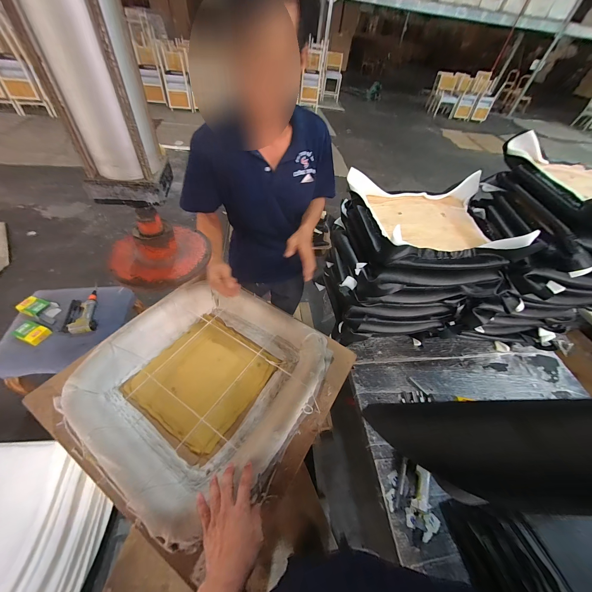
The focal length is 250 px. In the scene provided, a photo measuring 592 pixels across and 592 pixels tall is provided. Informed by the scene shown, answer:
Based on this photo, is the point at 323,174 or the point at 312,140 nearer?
the point at 312,140

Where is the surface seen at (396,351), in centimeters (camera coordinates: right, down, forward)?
(46.5, 25.6, 116.7)

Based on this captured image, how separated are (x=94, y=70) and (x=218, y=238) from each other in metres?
0.67

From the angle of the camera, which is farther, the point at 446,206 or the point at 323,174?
the point at 446,206

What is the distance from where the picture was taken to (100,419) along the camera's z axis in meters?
0.60

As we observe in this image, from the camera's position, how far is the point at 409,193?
101.3 cm

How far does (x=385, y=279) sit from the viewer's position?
0.85 m

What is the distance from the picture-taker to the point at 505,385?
3.567 feet

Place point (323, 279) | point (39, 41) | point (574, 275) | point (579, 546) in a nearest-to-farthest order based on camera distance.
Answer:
1. point (39, 41)
2. point (579, 546)
3. point (574, 275)
4. point (323, 279)

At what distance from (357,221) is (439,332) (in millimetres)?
630

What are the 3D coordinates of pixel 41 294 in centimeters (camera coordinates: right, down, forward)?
(-120.7, -0.5, 119.5)

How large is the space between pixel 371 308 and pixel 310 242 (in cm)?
39.2

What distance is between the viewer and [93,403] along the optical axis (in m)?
0.62

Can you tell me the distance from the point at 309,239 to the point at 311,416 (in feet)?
1.71

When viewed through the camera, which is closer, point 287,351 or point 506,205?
point 287,351

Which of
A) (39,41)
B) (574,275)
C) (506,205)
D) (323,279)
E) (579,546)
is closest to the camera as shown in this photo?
(39,41)

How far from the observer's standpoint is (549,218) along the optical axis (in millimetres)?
796

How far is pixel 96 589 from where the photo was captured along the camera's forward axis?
1083mm

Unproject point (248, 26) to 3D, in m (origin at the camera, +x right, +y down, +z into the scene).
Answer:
(-0.099, -0.561, 0.524)

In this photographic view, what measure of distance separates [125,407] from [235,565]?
444 mm

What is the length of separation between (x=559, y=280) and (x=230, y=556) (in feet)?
3.66

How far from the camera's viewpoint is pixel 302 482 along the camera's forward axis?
114.8cm

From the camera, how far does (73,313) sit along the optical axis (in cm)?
117.5
